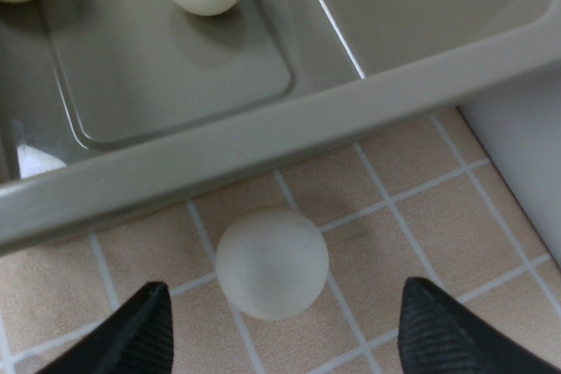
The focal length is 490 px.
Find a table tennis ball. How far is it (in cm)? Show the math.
Location: (272, 262)
Edge pixels: (216, 263), (328, 263)
Apparent size = 328 - 216 = 112 px
Real size ≈ 3.7 cm
Depth = focal length * real size / apparent size = 490 * 3.7 / 112 = 16.2 cm
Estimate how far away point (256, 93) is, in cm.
22.1
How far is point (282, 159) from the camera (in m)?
0.114
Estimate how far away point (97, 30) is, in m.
0.226
